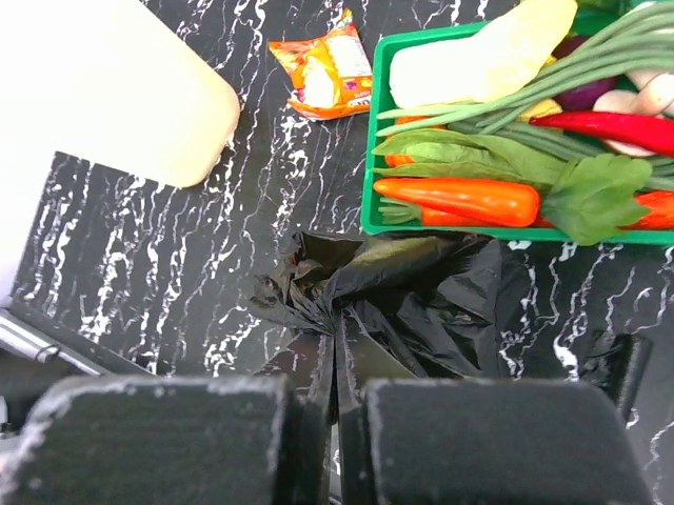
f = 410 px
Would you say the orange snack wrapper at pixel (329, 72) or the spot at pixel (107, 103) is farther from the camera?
the orange snack wrapper at pixel (329, 72)
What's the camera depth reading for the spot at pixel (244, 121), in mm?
639 millimeters
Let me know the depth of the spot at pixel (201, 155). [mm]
613 millimeters
